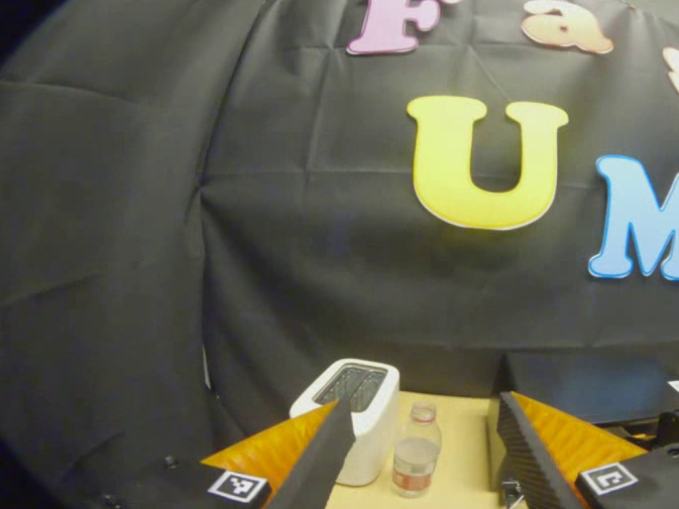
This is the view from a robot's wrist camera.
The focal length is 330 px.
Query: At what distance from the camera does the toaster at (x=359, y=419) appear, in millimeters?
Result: 393
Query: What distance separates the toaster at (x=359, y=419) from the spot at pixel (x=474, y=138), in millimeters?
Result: 634
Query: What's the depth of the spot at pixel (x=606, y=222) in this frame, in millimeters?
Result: 500
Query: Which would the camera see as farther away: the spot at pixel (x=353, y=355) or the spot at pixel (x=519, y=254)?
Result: spot at pixel (x=353, y=355)
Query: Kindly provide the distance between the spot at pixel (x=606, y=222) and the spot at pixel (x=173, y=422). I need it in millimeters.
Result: 1108
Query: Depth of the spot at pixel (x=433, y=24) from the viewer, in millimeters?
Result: 605
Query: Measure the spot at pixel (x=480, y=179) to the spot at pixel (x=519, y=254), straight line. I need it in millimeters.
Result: 194
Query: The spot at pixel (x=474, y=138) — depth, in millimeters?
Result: 597
